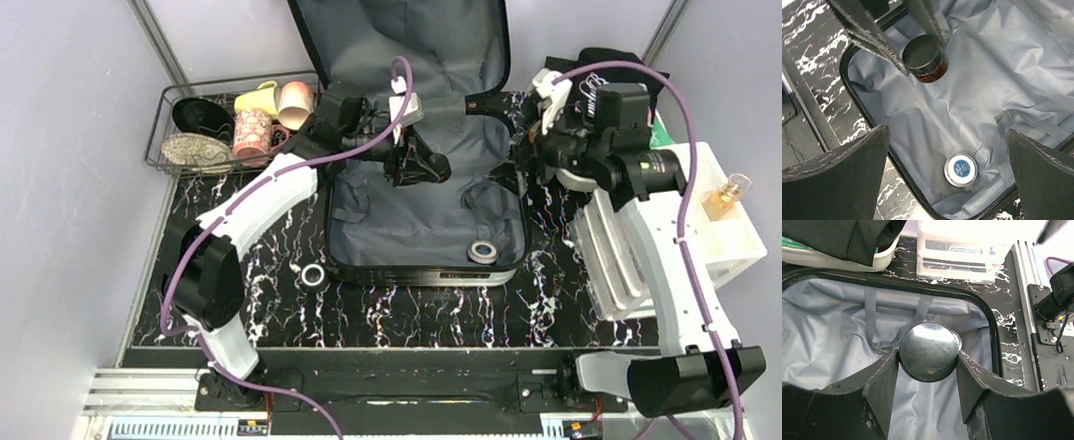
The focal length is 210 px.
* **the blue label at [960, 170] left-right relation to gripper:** right
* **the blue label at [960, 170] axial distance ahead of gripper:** 9 cm
